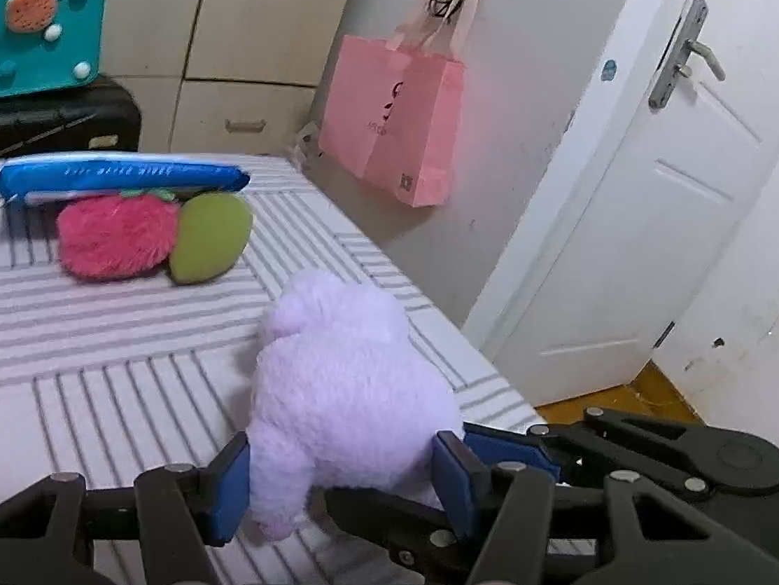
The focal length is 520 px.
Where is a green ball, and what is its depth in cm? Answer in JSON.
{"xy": [215, 223], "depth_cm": 25.3}
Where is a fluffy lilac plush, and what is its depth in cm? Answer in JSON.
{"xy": [348, 403], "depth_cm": 15.1}
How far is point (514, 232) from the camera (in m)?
0.794
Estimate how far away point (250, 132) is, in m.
1.161
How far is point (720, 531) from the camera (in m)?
0.065
